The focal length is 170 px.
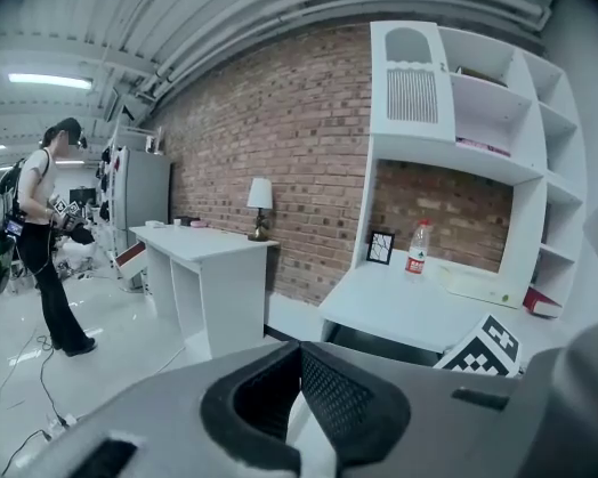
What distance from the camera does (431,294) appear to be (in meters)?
0.449

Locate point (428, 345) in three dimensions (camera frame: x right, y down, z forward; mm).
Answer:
(232, 183, 227)

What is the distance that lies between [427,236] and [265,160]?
3.547 feet

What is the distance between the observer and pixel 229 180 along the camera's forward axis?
134.0 cm

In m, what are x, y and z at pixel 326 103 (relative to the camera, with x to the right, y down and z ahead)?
(0.169, -0.847, 0.929)

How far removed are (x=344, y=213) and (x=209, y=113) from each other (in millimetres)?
1669

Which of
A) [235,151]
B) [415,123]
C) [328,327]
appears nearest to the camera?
[328,327]

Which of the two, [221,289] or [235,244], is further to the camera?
[235,244]

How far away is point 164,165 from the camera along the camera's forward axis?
5.447 ft

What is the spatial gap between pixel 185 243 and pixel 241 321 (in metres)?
0.558

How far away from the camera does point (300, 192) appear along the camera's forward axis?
106.3 centimetres

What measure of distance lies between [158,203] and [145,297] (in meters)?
1.057

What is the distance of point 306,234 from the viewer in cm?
107.3

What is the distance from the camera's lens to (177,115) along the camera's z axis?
1738 mm

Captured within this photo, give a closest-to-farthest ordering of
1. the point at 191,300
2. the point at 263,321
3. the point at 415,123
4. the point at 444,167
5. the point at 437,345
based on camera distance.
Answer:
the point at 437,345 < the point at 415,123 < the point at 444,167 < the point at 191,300 < the point at 263,321

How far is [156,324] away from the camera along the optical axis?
1109 mm

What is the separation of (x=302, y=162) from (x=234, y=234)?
72.3 centimetres

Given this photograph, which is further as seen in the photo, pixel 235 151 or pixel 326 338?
pixel 235 151

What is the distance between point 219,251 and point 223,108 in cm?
142.4

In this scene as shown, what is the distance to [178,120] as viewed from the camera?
5.647 feet

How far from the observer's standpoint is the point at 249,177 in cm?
124.3

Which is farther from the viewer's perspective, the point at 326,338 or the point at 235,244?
the point at 235,244

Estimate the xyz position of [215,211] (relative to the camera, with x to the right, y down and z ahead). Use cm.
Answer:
(-75.0, -25.6, 146.2)
